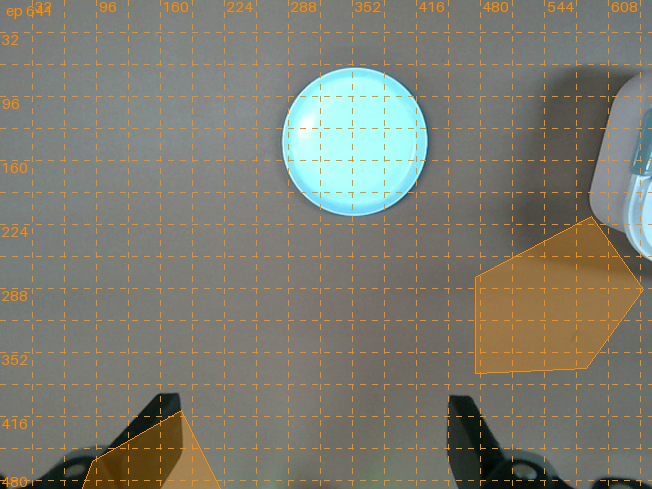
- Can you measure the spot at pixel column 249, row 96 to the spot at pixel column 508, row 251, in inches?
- ~16.0 inches
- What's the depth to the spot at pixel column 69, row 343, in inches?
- ~27.1 inches
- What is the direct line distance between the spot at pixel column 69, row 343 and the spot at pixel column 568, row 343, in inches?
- ~29.0 inches
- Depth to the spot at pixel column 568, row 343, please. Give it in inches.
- ~24.9 inches
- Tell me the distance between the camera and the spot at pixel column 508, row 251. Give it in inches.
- ~24.1 inches
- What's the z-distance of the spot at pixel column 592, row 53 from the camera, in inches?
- ~21.8 inches
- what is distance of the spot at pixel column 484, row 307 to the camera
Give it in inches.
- ~24.9 inches
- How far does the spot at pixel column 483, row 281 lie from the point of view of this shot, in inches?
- ~24.6 inches
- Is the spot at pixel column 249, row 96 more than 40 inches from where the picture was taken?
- No
